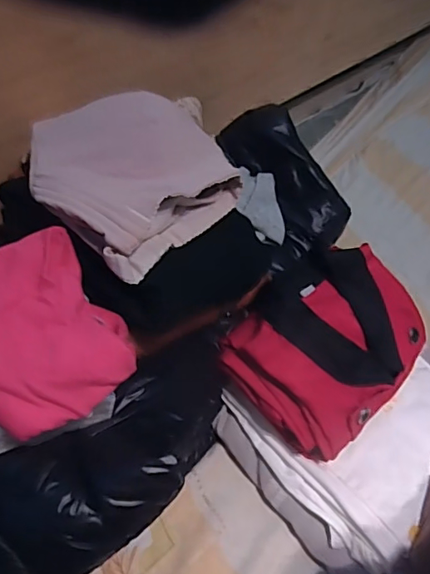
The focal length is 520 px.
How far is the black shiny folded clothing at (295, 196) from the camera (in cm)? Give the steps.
Endpoints: (244, 112), (317, 250)
True span ≈ 18.7 cm
Apparent span = √((317 − 244)² + (250 − 112)²) = 156 px
Distance = focal length × true span ÷ apparent span = 520 × 18.7 ÷ 156 = 62.3 cm
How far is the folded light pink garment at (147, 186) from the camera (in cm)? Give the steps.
Endpoints: (50, 212), (197, 99)
True span ≈ 15.6 cm
Apparent span = √((197 − 50)² + (212 − 99)²) = 185 px
Distance = focal length × true span ÷ apparent span = 520 × 15.6 ÷ 185 = 43.8 cm
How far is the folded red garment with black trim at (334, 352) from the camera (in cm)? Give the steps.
Endpoints: (257, 411), (398, 279)
True span ≈ 19.5 cm
Apparent span = √((398 − 257)² + (411 − 279)²) = 193 px
Distance = focal length × true span ÷ apparent span = 520 × 19.5 ÷ 193 = 52.5 cm
